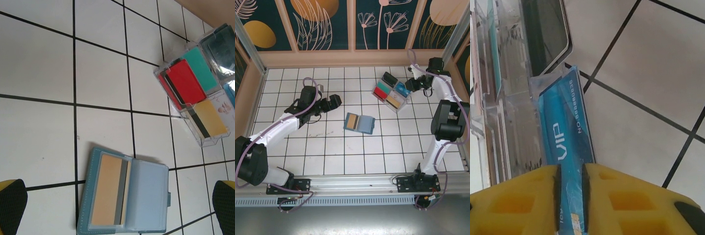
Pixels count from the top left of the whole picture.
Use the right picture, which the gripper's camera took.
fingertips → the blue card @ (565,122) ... 43 mm
